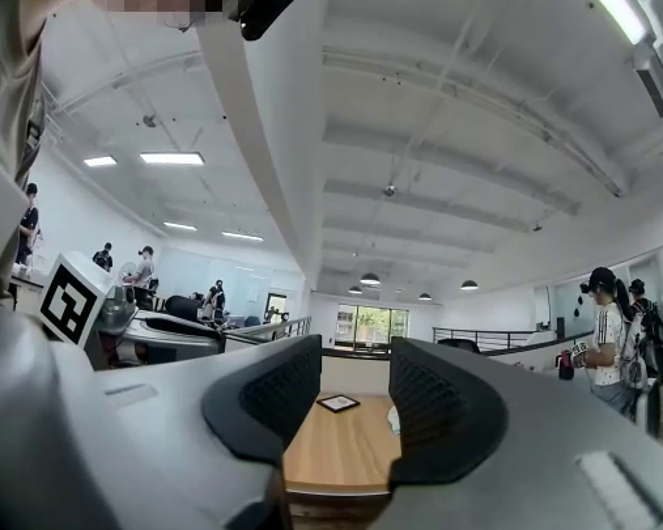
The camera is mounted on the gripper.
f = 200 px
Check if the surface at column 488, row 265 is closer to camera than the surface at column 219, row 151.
nope
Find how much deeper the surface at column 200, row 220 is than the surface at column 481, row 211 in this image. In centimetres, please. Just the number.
219
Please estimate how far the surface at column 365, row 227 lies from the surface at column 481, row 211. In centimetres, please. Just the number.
302
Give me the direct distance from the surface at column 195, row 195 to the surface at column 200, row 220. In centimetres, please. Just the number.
130
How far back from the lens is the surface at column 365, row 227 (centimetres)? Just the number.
525
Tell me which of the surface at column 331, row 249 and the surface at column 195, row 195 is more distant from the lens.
surface at column 331, row 249
